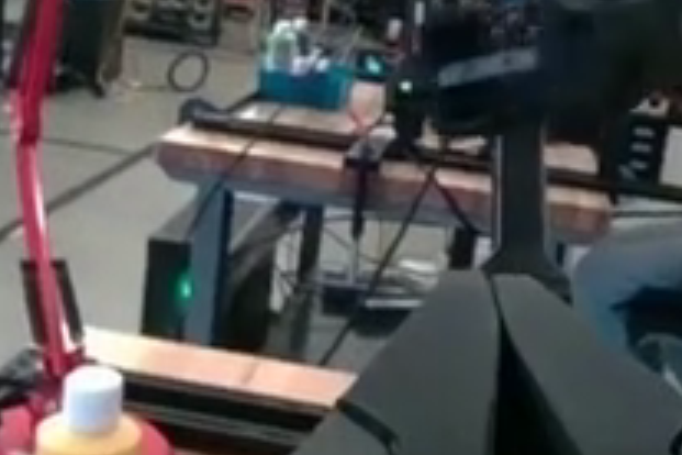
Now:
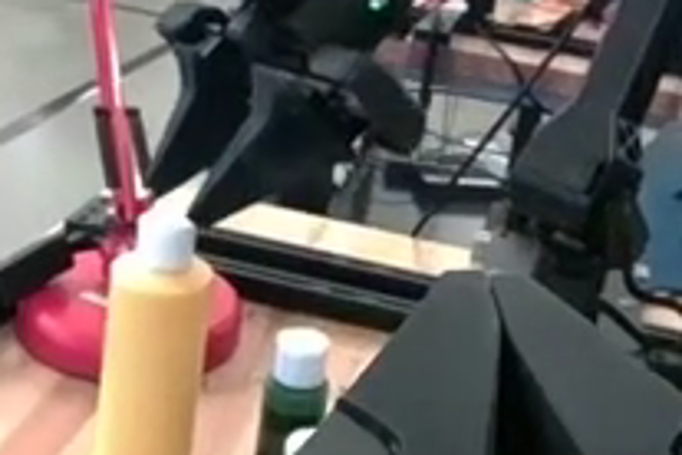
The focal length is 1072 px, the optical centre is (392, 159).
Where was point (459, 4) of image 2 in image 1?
[387, 131]
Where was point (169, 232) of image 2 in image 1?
[97, 386]
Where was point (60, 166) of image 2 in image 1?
out of view
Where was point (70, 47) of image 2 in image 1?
out of view
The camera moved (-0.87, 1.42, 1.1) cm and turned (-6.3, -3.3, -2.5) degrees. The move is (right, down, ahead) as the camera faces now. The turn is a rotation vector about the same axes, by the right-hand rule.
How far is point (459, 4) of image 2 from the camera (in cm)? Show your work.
Match in image 1: (387, 131)
Lens distortion: small
Corrected for the turn = (387, 131) rotated by (6.3, 3.3, 2.5) degrees = (453, 13)
Shift in y = 13 - 4 = 9 px, too small to triangulate
Depth ≈ 218.1 cm
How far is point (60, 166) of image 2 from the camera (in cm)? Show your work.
Match in image 1: out of view, so can't triangulate
Depth ≈ 366.3 cm
